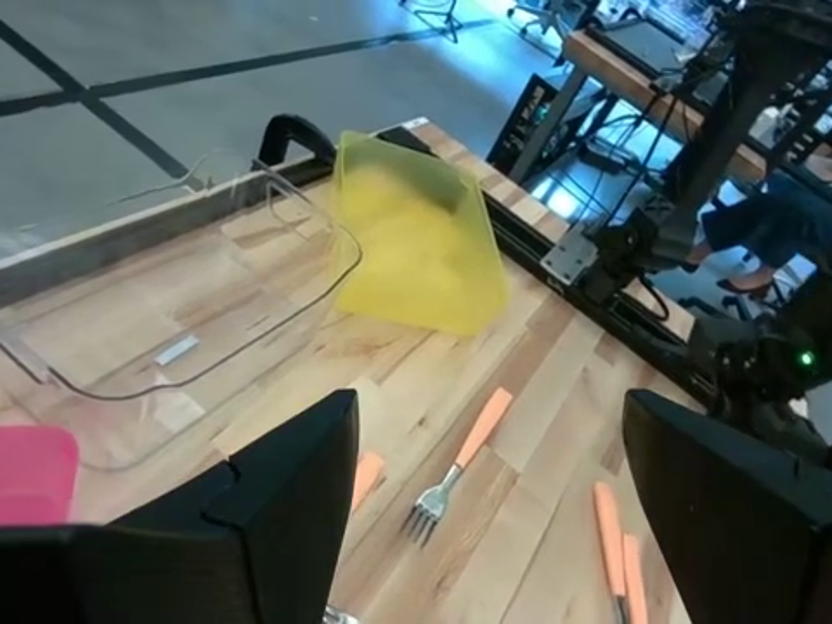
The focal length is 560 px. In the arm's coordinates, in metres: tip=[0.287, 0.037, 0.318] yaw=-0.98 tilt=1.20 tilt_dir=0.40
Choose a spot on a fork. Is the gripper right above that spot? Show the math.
Fork: at (429, 510)
Spot straight below the gripper: below the image
Error right in the image ≈ 0.128 m
Error up in the image ≈ 0.156 m
Image right, in the arm's axes = (cos(yaw), sin(yaw)) = (cos(-0.98), sin(-0.98)) = (0.557, -0.830)
Image up, in the arm's axes = (-sin(yaw), cos(yaw)) = (0.830, 0.557)
Move = error right · image right + error up · image up = 0.128 · (0.557, -0.830) + 0.156 · (0.830, 0.557) = (0.201, -0.019) m
Goal = tip + move = (0.287, 0.037) + (0.201, -0.019) = (0.488, 0.018) m
Distance to move = √(0.201² + (-0.019)²) = 0.202 m
Lined up (within 0.02 m)? 0.202 ≥ 0.02, so no
